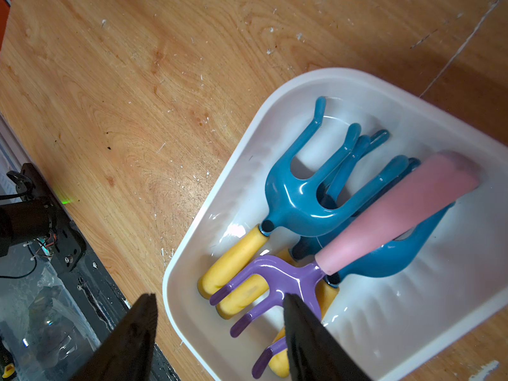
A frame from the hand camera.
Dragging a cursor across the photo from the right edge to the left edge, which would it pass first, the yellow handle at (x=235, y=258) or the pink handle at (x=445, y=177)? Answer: the pink handle
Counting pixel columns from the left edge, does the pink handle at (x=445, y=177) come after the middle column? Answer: yes
